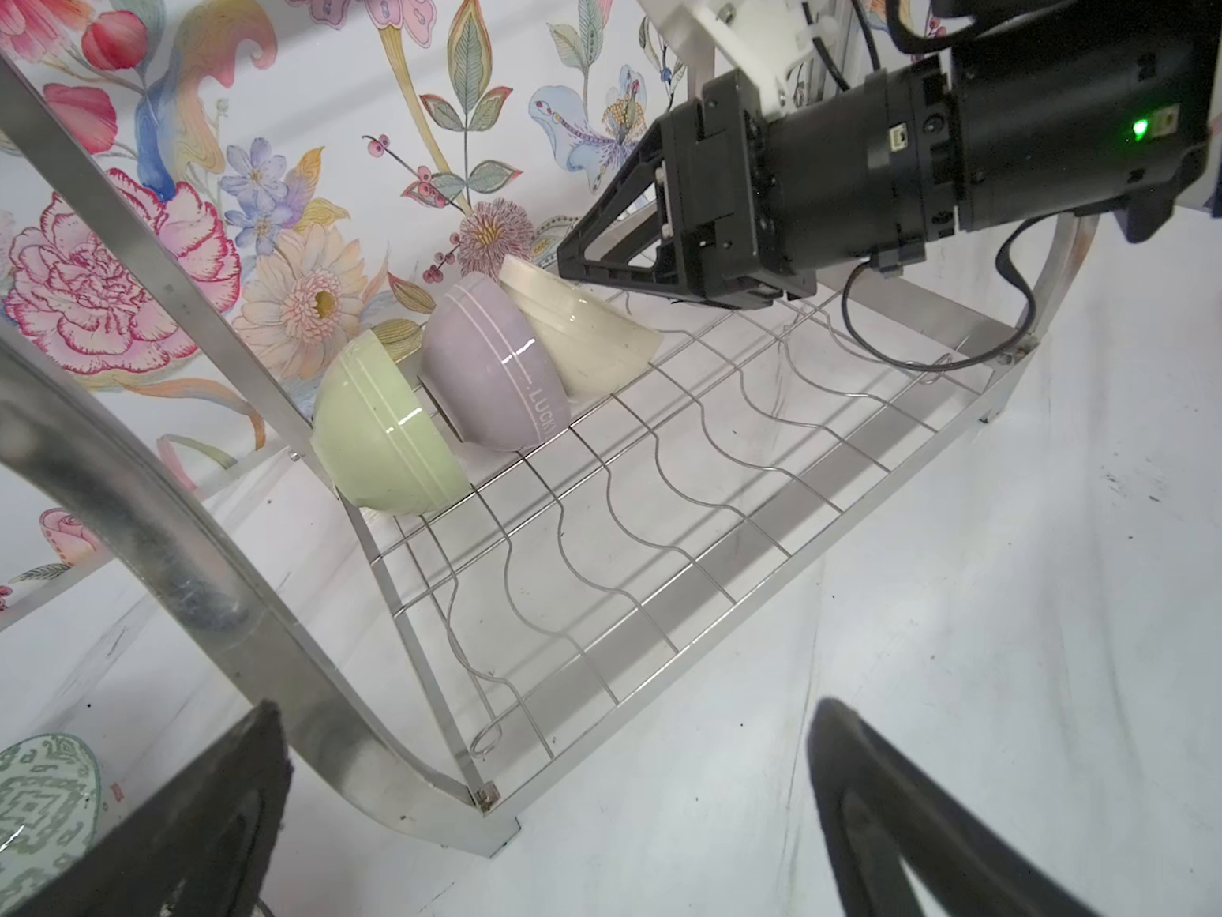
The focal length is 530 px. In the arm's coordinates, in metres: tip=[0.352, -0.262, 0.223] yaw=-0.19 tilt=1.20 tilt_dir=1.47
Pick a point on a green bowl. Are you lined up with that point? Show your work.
Green bowl: at (385, 441)
Going straight down, the gripper lands at: (644, 861)
Offset right in the picture ≈ -0.109 m
Offset up in the picture ≈ 0.163 m
Picture right, in the arm's axes = (cos(yaw), sin(yaw)) = (cos(-0.19), sin(-0.19)) = (0.982, -0.189)
Picture up, in the arm's axes = (-sin(yaw), cos(yaw)) = (0.189, 0.982)
Move = offset right × picture right + offset up × picture up = -0.109 × (0.982, -0.189) + 0.163 × (0.189, 0.982) = (-0.076, 0.181) m
Target = tip + move = (0.352, -0.262) + (-0.076, 0.181) = (0.276, -0.081) m
Distance to move = √((-0.076)² + 0.181²) = 0.196 m
Lined up (within 0.02 m)? 0.196 ≥ 0.02, so no
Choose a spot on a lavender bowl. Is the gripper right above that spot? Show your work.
Lavender bowl: at (496, 370)
Going straight down, the gripper lands at: (644, 861)
Offset right in the picture ≈ -0.049 m
Offset up in the picture ≈ 0.200 m
Picture right, in the arm's axes = (cos(yaw), sin(yaw)) = (cos(-0.19), sin(-0.19)) = (0.982, -0.189)
Picture up, in the arm's axes = (-sin(yaw), cos(yaw)) = (0.189, 0.982)
Move = offset right × picture right + offset up × picture up = -0.049 × (0.982, -0.189) + 0.200 × (0.189, 0.982) = (-0.010, 0.206) m
Target = tip + move = (0.352, -0.262) + (-0.010, 0.206) = (0.342, -0.056) m
Distance to move = √((-0.010)² + 0.206²) = 0.206 m
Lined up (within 0.02 m)? 0.206 ≥ 0.02, so no
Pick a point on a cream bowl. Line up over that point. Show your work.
Cream bowl: at (582, 331)
Going straight down, the gripper lands at: (644, 861)
Offset right in the picture ≈ 0.001 m
Offset up in the picture ≈ 0.237 m
Picture right, in the arm's axes = (cos(yaw), sin(yaw)) = (cos(-0.19), sin(-0.19)) = (0.982, -0.189)
Picture up, in the arm's axes = (-sin(yaw), cos(yaw)) = (0.189, 0.982)
Move = offset right × picture right + offset up × picture up = 0.001 × (0.982, -0.189) + 0.237 × (0.189, 0.982) = (0.046, 0.233) m
Target = tip + move = (0.352, -0.262) + (0.046, 0.233) = (0.398, -0.029) m
Distance to move = √(0.046² + 0.233²) = 0.237 m
Lined up to begin with (within 0.02 m)? 0.237 ≥ 0.02, so no
